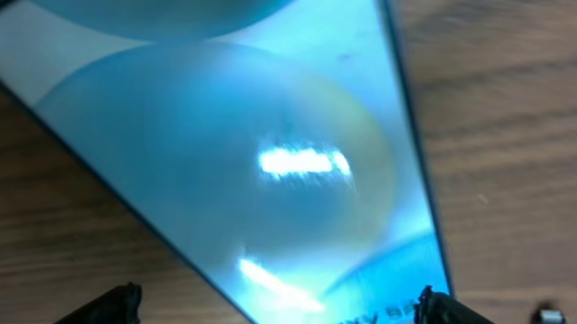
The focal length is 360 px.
Input: How far does the phone at (218,88) sit to either side of the jaws? Tell me briefly.
Output: Should be 1.2 cm left.
Input: The phone at (218,88) - up or down from the gripper's centerline in the wrist image? Tell me briefly.
Output: In the picture, up.
